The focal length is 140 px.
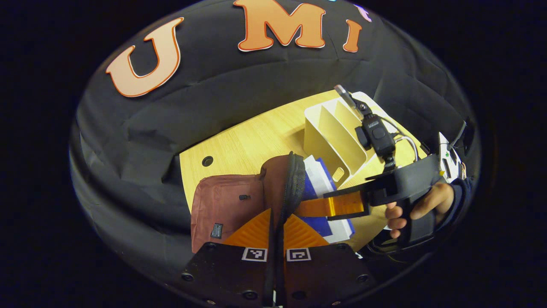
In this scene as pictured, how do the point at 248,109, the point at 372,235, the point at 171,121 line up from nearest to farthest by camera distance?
1. the point at 372,235
2. the point at 171,121
3. the point at 248,109

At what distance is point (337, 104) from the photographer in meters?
0.426

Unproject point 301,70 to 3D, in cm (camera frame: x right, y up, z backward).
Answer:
(12.4, 41.9, -47.1)

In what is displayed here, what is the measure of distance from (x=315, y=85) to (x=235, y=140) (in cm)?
52.0

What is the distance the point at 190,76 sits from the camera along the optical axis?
293mm

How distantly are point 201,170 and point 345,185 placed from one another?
55.4 centimetres

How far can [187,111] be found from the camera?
1.323 ft

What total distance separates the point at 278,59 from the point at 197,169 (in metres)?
0.587

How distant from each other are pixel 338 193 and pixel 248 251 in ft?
0.358

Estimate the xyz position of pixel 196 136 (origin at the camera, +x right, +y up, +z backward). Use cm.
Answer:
(-33.7, 10.3, -53.3)

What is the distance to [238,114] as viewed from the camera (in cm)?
55.5

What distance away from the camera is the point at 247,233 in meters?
0.090

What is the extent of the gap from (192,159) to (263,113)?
43.3 centimetres

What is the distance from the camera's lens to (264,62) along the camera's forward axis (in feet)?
1.211

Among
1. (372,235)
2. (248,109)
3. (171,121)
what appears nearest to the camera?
(372,235)

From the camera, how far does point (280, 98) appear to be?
604mm

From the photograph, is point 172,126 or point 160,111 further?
point 172,126

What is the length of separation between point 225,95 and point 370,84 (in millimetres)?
1150

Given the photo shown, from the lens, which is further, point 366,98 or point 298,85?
point 298,85

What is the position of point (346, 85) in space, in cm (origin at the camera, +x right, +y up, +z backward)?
(49.2, 53.7, -70.1)

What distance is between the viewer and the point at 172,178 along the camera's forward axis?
19.06 inches

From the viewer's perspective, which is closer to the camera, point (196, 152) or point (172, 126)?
point (172, 126)

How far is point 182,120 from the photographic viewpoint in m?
0.422
